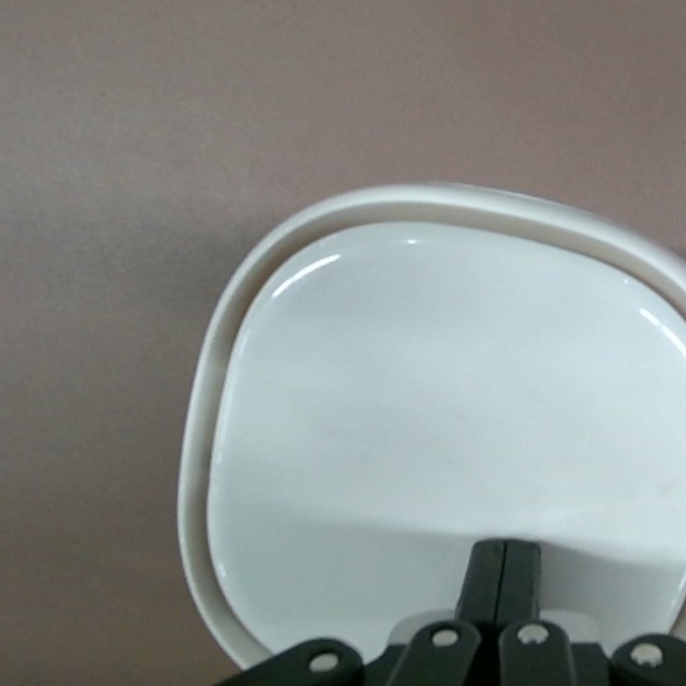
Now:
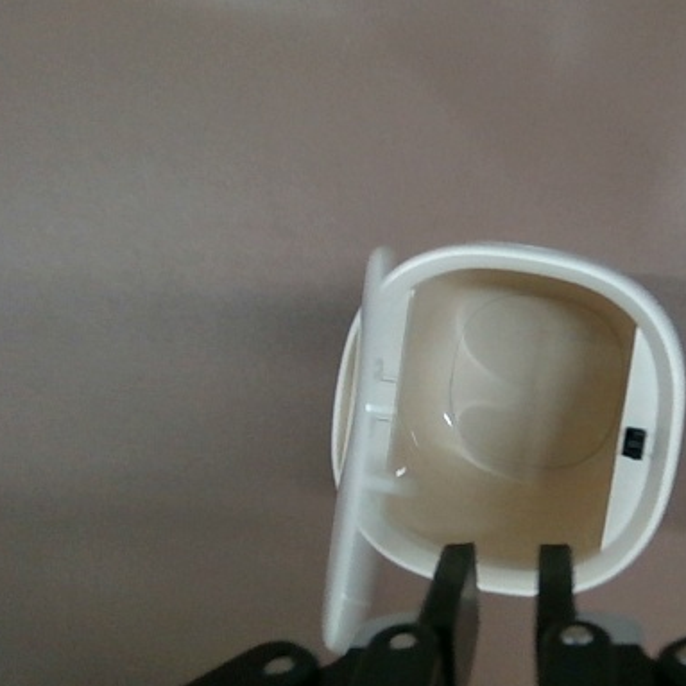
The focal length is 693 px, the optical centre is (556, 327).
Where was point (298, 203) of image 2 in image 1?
[203, 122]
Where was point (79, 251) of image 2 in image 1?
out of view
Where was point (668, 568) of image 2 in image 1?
hidden
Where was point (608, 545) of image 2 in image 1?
out of view
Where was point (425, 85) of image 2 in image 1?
out of view
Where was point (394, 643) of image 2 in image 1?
on the gripper
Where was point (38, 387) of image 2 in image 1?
out of view
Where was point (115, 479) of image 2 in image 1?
out of view
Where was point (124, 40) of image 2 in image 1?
out of view
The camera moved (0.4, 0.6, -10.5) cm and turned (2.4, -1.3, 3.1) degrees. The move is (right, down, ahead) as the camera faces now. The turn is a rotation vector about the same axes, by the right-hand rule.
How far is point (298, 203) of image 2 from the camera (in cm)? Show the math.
Match in image 1: (203, 122)
Lens distortion: small
With the camera's turn undone = (203, 122) rotated by (-2.4, 1.3, -3.1) degrees = (217, 174)
Disparity in x = 217 - 298 = -81 px
Pixels from centre = 217 - 556 = -339 px
Depth = (focal length · move right - pixels from centre · move ahead) / disparity = (693 · 0.4 - (-339) · (-10.5)) / (-81) = (277.2 - 3559.5) / (-81) = -3282.3 / (-81) = 40.5 cm
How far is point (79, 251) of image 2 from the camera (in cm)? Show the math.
Match in image 1: out of view, so can't triangulate
Depth by eye ≈ 41.4 cm
